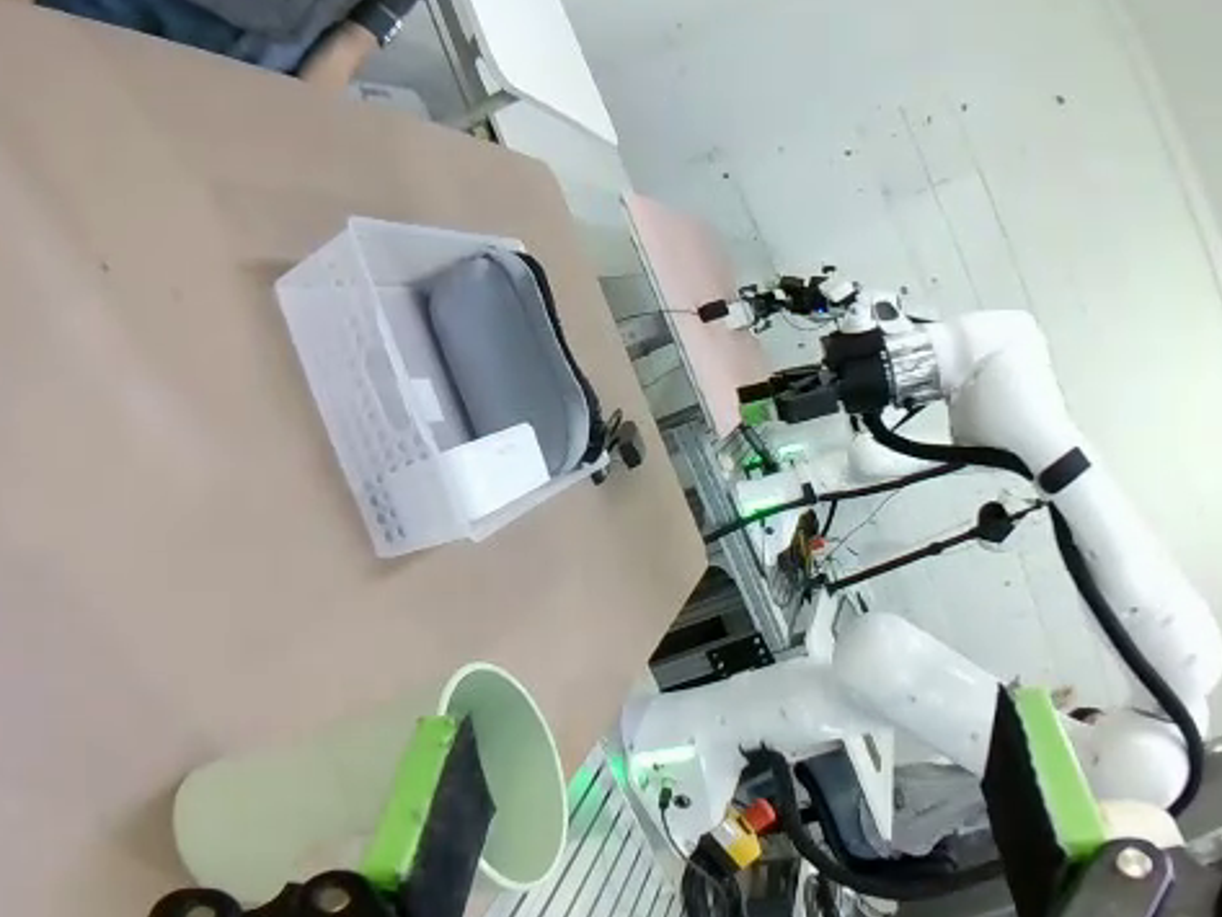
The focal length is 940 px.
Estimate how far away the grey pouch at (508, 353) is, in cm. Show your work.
Real span ≈ 18.6 cm
Endpoints: (470, 259), (558, 474)
Span in the image = √((558 - 470)² + (474 - 259)²) = 232 px
Depth = focal length · real span / span in the image = 940 · 18.6 / 232 = 75.4 cm
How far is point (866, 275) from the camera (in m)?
3.255
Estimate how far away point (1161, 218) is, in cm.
291.3
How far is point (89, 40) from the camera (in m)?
0.446
